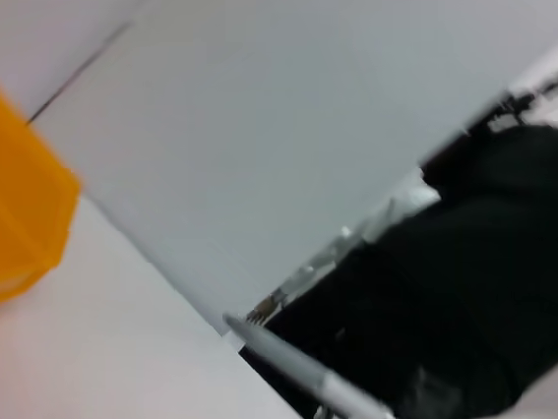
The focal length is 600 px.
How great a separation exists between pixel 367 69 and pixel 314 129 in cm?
10.0

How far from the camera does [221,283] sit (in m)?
0.83

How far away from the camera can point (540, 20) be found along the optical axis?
2.394ft

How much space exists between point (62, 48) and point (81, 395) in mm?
419

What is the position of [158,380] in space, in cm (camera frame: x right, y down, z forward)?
(-11.9, 17.0, 59.2)

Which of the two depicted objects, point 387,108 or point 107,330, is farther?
point 387,108

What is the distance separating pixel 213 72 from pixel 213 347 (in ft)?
1.19

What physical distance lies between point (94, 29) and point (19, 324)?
1.296 ft

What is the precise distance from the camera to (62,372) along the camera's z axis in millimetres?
474

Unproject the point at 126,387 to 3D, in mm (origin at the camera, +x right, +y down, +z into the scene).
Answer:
(-137, 160, 536)

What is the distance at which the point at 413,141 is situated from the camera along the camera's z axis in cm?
77.8

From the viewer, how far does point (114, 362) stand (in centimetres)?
54.6

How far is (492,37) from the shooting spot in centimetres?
74.1

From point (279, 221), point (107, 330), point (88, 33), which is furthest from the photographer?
point (279, 221)

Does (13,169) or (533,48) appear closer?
(13,169)

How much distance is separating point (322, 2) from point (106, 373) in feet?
1.69

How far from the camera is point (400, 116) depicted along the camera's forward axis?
2.544 ft

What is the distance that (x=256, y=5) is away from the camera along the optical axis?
2.560ft

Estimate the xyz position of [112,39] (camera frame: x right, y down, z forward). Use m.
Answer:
(-0.215, -0.220, 0.778)

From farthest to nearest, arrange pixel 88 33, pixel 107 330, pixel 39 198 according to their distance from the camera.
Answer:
pixel 88 33
pixel 107 330
pixel 39 198

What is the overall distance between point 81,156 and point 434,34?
49.4 centimetres

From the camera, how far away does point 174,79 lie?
2.647ft

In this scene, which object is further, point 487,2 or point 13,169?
point 487,2
